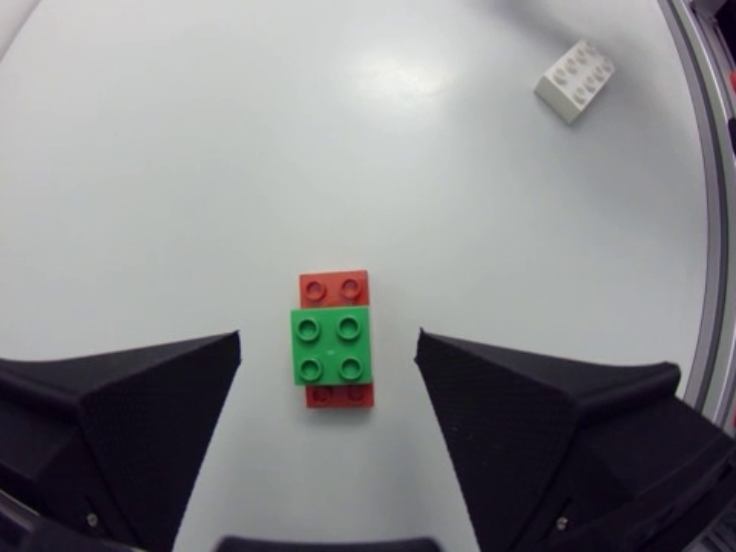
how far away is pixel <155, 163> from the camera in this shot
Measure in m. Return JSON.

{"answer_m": 0.185}

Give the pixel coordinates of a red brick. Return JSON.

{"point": [335, 287]}

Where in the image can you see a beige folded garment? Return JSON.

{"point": null}

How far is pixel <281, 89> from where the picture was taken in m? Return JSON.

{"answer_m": 0.185}

